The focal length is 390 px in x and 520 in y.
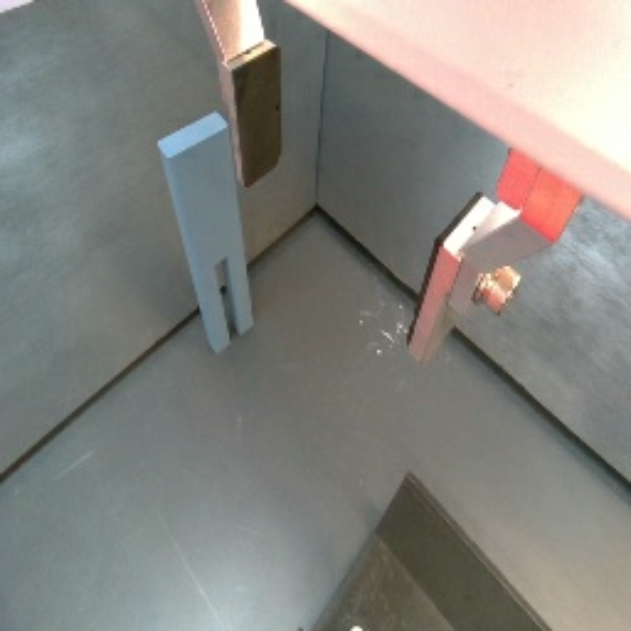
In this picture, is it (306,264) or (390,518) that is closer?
(390,518)

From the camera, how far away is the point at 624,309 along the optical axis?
27.5 centimetres

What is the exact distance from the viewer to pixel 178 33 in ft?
1.09

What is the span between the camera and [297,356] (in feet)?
1.09

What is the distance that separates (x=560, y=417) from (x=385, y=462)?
5.42 inches

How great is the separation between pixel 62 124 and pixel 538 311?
384 mm

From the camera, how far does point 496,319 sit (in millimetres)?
318

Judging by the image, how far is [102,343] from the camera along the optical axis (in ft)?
1.01

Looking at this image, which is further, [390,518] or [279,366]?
[279,366]

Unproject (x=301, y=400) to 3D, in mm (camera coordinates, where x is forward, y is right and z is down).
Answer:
(314, -5, 50)

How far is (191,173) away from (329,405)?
0.550ft

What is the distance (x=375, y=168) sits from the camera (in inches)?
14.86

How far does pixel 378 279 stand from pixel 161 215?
0.661 ft

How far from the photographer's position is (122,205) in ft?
1.02

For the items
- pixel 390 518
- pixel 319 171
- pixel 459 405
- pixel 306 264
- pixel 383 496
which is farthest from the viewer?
pixel 319 171

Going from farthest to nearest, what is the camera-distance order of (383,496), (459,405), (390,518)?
1. (459,405)
2. (383,496)
3. (390,518)

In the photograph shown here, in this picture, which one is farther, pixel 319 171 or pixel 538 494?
pixel 319 171

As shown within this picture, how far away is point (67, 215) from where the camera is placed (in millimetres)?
292

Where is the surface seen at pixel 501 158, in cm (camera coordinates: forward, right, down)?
(32.1, 16.2, -10.0)

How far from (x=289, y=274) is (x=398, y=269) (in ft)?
0.34

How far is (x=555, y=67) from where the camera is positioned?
0.06 metres

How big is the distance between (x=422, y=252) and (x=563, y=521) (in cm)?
18.9

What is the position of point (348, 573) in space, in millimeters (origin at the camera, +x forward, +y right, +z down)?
(252, 27, 126)
